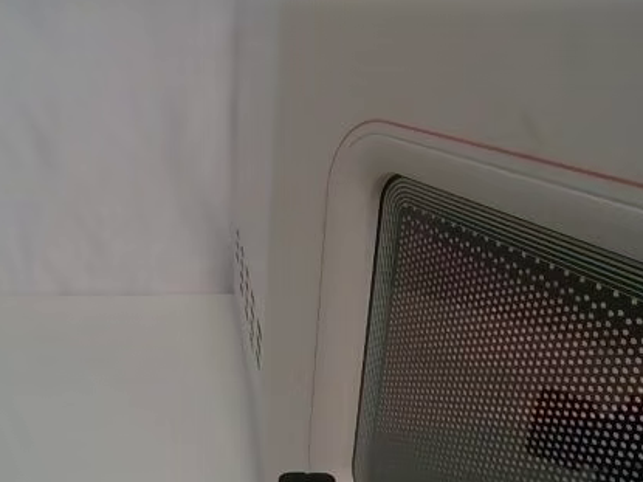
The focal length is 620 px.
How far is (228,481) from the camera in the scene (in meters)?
0.337

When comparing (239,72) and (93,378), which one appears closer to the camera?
(93,378)

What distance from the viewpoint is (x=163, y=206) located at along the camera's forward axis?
1.755 feet

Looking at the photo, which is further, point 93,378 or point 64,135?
point 64,135

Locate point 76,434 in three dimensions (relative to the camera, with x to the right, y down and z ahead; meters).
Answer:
(-0.151, 0.119, 0.361)

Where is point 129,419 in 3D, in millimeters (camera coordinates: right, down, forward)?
(-124, 115, 382)

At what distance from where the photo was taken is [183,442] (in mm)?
366

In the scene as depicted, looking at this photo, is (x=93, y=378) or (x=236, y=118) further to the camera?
(x=236, y=118)

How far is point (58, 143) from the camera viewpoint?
19.60 inches

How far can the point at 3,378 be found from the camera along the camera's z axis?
407 millimetres

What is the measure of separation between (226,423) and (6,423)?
0.138m

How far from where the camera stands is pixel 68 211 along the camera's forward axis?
0.520m

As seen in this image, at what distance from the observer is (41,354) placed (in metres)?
0.442

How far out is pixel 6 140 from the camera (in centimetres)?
48.9

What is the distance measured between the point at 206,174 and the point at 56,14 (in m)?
0.170

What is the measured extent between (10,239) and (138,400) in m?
0.220

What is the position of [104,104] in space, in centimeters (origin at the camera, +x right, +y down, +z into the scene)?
(-17.7, -11.1, 49.4)

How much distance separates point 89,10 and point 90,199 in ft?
0.500

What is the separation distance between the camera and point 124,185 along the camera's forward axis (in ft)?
1.711

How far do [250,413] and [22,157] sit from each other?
290 millimetres

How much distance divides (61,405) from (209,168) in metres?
0.235
